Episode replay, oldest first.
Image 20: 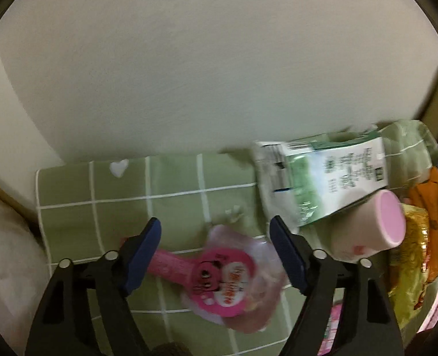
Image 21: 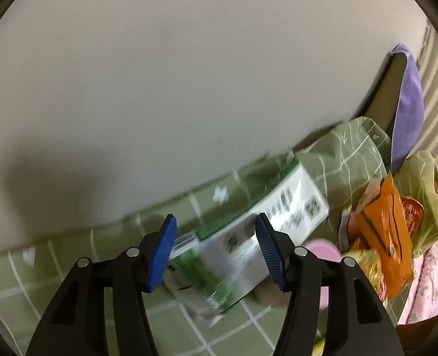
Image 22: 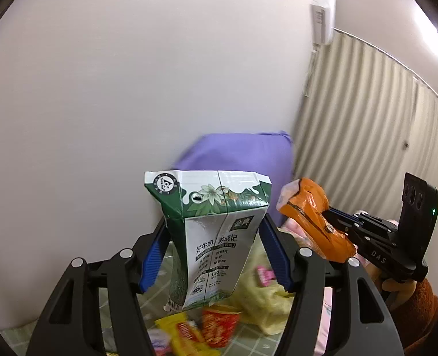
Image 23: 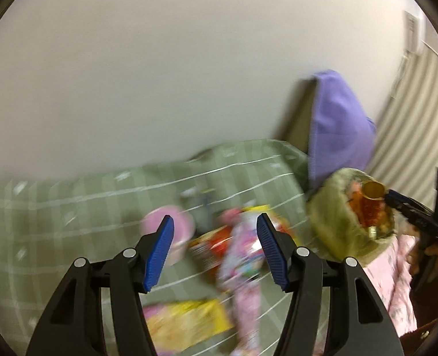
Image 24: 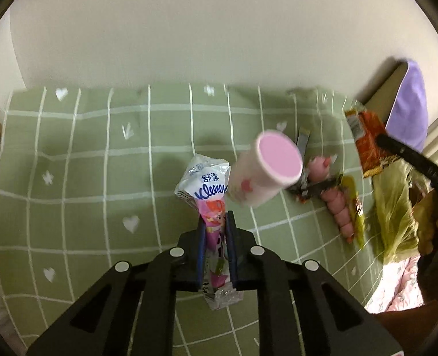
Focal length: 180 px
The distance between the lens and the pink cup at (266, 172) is 5.6 in.
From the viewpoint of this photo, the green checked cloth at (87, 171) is 5.9 in away.
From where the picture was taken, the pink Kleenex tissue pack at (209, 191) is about 5.0 in away.
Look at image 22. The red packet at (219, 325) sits 9.1 in from the camera.
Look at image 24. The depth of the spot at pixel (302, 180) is 8.6 in.
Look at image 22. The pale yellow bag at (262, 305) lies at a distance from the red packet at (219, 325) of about 3.6 in.
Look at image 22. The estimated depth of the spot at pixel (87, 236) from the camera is 9.5 in.
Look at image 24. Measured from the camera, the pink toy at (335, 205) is 8.9 in away.
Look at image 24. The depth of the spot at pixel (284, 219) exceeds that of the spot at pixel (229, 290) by 4.0 in.
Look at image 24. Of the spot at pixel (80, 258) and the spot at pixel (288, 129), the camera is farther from the spot at pixel (288, 129).
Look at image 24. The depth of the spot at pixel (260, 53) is 7.1 in.
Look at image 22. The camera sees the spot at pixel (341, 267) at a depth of 2.5 in.
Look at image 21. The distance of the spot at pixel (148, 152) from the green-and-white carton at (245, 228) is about 3.6 in.
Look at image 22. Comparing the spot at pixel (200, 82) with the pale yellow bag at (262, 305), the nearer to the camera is the pale yellow bag at (262, 305).
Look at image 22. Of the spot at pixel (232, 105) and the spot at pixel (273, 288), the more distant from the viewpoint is the spot at pixel (232, 105).
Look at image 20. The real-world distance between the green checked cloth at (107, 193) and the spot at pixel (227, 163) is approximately 4.6 in.
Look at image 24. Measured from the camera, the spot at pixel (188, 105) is 8.0 in away.
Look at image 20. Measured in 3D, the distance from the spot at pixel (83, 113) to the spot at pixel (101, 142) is 1.5 in.
